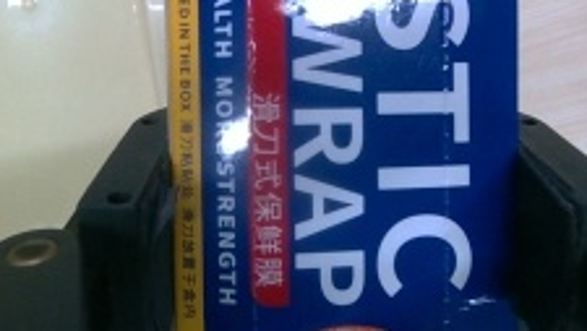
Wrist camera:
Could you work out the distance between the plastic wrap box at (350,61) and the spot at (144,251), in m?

0.040

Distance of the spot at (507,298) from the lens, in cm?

9.0

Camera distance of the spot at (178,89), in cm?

8.3

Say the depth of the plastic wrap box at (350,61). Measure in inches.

3.3

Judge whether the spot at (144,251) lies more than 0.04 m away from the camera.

yep

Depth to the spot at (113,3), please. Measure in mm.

341

